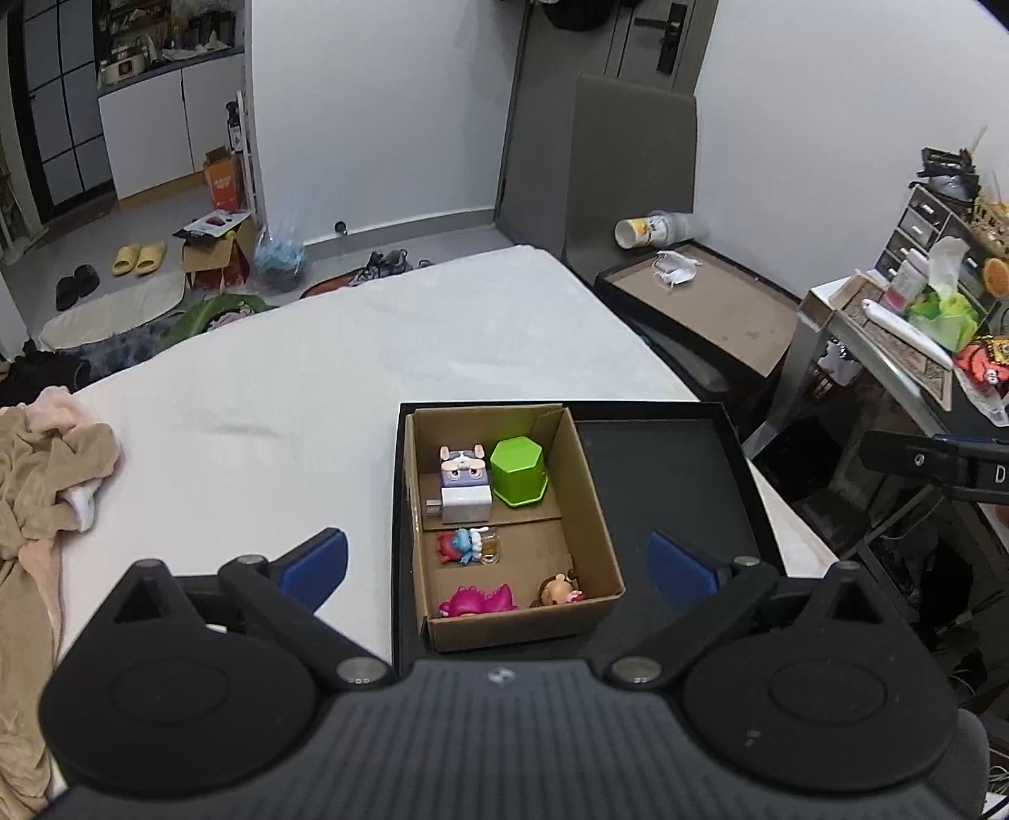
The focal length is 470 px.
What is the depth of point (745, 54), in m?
0.673
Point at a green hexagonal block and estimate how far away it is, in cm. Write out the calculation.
Position in the image: (516, 459)
Opposite edges: (512, 438), (523, 505)
Size in pixels = sqrt((523 - 512)^2 + (505 - 438)^2) = 68 px
True size: about 6.6 cm
Depth = focal length * true size / size in pixels = 470 * 6.6 / 68 = 45.6 cm
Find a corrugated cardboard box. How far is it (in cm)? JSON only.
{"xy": [552, 536], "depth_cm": 44.8}
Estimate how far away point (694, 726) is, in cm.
4.6
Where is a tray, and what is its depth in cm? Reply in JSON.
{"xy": [695, 491], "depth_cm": 50.9}
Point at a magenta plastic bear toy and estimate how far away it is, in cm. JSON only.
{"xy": [467, 602], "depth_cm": 36.2}
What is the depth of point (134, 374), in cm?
52.7
